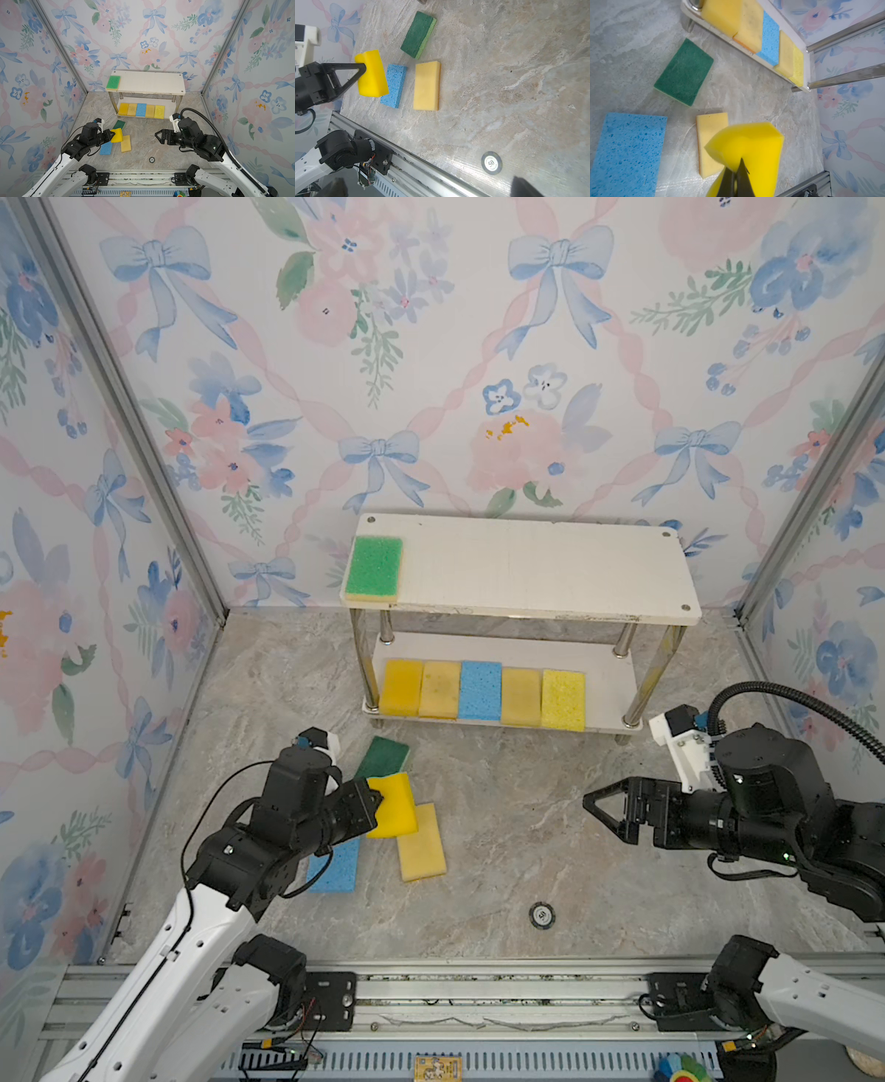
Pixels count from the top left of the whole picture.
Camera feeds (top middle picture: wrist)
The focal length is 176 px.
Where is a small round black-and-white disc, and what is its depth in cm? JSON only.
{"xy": [490, 163], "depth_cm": 34.3}
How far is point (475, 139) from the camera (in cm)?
37.1
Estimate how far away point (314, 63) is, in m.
0.31
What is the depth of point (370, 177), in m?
0.53
